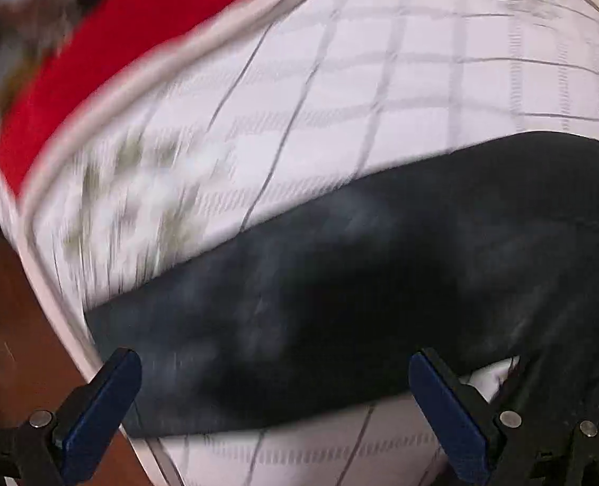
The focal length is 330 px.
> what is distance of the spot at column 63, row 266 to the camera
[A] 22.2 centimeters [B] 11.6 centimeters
[A] 22.2 centimeters
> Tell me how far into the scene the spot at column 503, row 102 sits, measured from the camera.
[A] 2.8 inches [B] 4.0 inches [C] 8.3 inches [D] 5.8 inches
[C] 8.3 inches
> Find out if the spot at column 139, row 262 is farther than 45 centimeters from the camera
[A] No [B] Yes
[A] No
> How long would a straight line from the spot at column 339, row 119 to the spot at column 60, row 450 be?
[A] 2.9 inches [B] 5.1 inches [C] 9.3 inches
[C] 9.3 inches
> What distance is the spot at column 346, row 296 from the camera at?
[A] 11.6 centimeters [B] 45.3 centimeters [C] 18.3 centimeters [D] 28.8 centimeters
[C] 18.3 centimeters
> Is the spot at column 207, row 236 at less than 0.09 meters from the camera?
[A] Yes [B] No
[B] No
